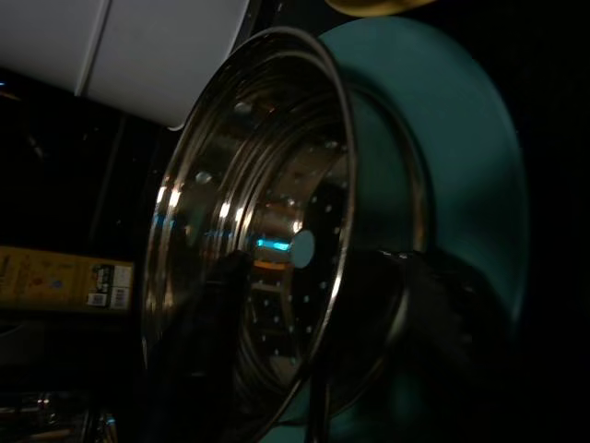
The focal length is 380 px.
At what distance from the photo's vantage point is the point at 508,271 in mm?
97

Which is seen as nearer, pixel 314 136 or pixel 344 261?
pixel 344 261

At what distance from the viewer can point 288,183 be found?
19.3cm

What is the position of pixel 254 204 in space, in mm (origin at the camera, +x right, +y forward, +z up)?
(-22, 201, 7)

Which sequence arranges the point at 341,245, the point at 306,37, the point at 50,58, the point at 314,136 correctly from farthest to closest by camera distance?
1. the point at 50,58
2. the point at 314,136
3. the point at 306,37
4. the point at 341,245

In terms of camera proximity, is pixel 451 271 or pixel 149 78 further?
pixel 149 78

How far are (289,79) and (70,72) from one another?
0.255m

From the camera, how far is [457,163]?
114mm

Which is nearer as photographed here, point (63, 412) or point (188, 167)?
point (188, 167)

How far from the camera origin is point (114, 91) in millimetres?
338

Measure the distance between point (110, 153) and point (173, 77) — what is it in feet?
0.724

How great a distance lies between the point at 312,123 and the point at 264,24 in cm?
21.0

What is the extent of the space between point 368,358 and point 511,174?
7.0cm

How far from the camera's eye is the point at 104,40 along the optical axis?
11.74 inches

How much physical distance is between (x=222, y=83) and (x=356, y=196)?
11.5cm

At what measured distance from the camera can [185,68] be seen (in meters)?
0.333

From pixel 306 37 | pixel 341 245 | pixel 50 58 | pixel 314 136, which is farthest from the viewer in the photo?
pixel 50 58

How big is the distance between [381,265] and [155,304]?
0.460 ft

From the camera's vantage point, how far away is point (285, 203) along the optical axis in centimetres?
19.5

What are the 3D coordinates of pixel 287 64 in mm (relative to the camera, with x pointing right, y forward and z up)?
(-4, 148, 61)

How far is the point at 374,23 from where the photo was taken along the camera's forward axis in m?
0.150

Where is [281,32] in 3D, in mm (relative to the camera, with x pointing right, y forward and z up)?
(-5, 129, 65)

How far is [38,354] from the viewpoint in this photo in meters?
0.336
